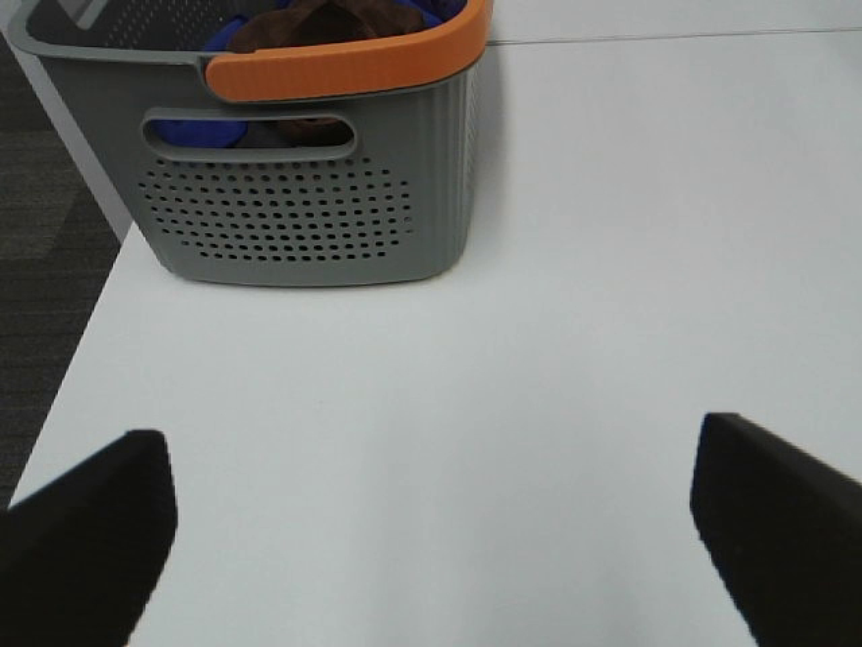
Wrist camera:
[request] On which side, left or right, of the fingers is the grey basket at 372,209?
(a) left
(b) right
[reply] a
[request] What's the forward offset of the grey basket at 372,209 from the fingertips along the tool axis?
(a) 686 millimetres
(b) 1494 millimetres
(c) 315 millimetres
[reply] c
